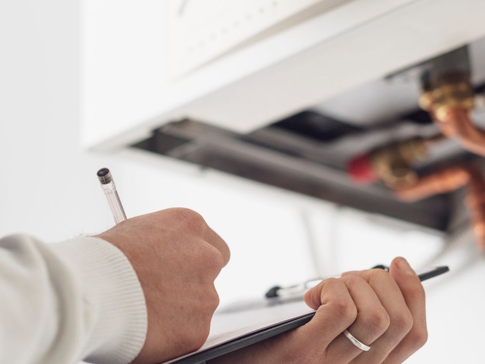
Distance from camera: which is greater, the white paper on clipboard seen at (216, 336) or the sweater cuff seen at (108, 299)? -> The white paper on clipboard
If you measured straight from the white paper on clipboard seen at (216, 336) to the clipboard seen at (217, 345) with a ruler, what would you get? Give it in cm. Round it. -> Approximately 9 centimetres
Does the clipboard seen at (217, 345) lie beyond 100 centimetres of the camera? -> No
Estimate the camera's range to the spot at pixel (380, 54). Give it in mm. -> Approximately 1051 millimetres
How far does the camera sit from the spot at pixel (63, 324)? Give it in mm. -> Approximately 629 millimetres
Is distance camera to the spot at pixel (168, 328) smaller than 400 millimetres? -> No
